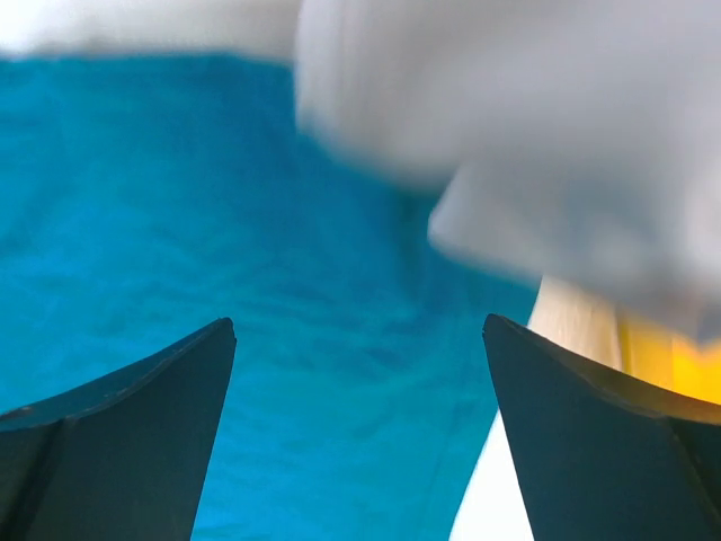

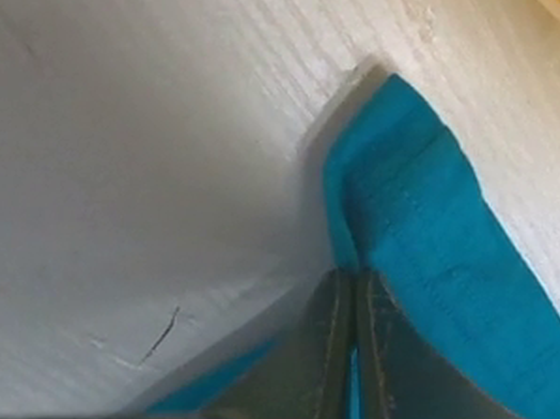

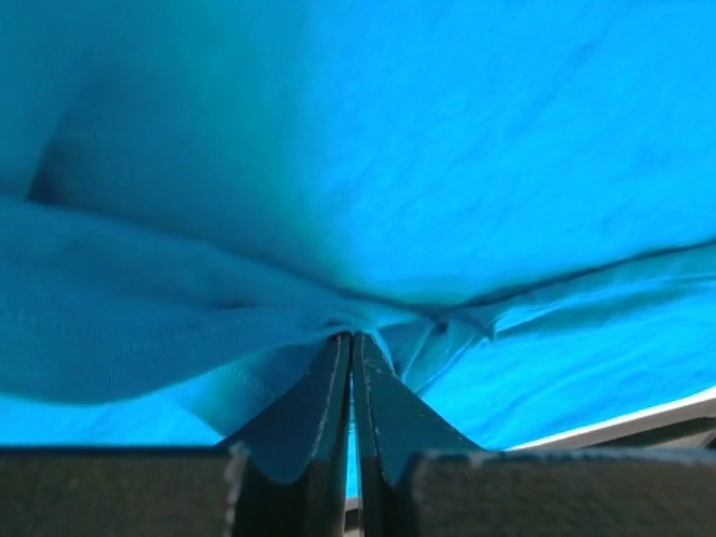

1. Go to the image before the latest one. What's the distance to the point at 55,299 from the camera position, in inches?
5.8
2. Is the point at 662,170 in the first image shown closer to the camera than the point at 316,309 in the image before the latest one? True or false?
False.
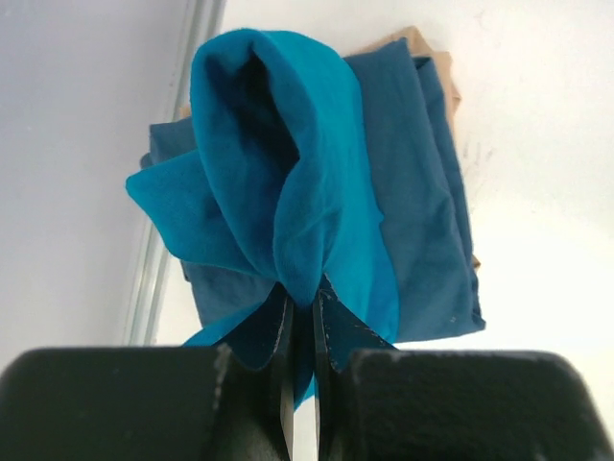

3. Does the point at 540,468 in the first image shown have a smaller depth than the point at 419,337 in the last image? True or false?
True.
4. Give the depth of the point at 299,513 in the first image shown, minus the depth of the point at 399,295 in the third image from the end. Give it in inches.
5.0
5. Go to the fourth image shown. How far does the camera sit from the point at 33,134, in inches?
11.8
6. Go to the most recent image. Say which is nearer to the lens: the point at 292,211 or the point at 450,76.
point at 292,211
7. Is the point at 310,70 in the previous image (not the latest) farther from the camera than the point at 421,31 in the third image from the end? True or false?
False.
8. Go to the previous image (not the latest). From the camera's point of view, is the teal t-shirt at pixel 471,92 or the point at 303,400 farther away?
teal t-shirt at pixel 471,92
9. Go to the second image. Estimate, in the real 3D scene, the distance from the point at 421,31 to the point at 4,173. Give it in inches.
3.2
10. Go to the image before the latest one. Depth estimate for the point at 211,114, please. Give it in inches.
4.7
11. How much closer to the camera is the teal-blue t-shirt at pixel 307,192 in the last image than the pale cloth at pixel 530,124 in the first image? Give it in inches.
1.2
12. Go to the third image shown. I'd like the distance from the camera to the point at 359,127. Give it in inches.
5.3
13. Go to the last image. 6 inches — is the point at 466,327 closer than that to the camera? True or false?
False.
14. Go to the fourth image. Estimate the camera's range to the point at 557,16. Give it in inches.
11.8
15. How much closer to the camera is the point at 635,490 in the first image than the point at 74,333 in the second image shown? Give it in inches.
3.3
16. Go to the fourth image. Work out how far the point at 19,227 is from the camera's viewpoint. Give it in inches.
12.4
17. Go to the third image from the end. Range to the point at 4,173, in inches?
5.3
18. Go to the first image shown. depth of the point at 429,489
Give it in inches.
10.2
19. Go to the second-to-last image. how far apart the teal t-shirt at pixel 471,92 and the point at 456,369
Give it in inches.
4.3
